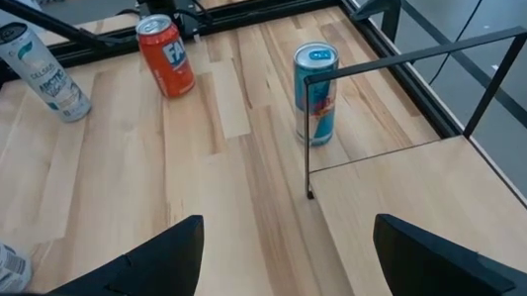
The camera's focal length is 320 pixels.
[request] the depth at the can at x=162, y=49 in centimetres? Digits only.
[reply] 48.4
[request] Let me know whether the can at x=162, y=49 exceeds 3 cm in width.
[reply] Yes.
[request] The white canned beverage at x=20, y=49 — how wide is it in reality in centimetres? Digits only.
[reply] 5.5
[request] From this vantage point, how far off is the white canned beverage at x=20, y=49 in centimetres? Digits only.
[reply] 44.5
[request] distance from the can at x=162, y=49 to the white canned beverage at x=20, y=49 in centimetres? Digits only.
[reply] 19.2
